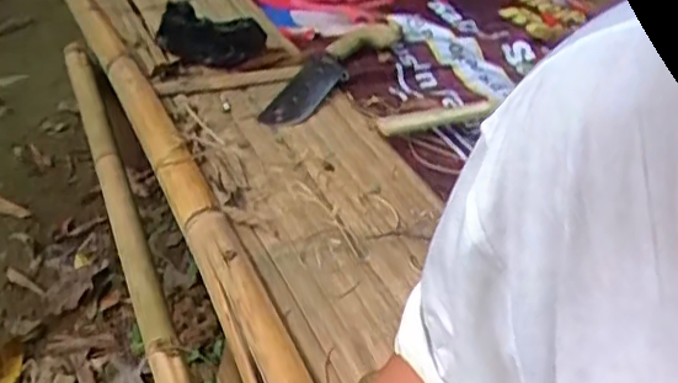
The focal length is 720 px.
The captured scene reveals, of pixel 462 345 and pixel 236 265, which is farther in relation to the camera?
pixel 236 265

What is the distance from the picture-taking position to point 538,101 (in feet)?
0.852

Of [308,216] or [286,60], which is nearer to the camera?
[308,216]

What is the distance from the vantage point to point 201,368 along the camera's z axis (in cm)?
130.0

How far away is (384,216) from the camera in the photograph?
1.031 metres

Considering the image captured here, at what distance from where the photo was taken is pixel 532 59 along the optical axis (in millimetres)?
1553

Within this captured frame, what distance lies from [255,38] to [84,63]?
65.0cm

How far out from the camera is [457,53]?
1547 mm

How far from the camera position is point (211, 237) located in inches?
35.26

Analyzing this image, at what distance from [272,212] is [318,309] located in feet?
0.675

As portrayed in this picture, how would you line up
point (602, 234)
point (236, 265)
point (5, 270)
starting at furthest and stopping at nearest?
1. point (5, 270)
2. point (236, 265)
3. point (602, 234)

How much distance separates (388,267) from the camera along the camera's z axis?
933 millimetres

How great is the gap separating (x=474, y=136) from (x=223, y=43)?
1.663 feet

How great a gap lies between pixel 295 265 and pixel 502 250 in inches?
25.15

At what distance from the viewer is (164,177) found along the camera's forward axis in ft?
3.292

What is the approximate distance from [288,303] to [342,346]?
0.089 meters

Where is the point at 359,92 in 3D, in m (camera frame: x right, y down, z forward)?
(0.038, -0.180, 1.324)

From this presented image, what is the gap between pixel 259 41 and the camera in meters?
1.465

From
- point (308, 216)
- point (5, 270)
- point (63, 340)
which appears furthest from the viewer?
point (5, 270)

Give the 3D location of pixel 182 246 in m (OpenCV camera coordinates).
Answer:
(-0.354, 0.125, 1.634)

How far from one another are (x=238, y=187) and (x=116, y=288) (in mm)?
594

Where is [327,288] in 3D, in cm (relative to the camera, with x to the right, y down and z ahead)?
(-1.3, 11.8, 87.8)

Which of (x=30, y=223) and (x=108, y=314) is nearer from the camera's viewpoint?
(x=108, y=314)
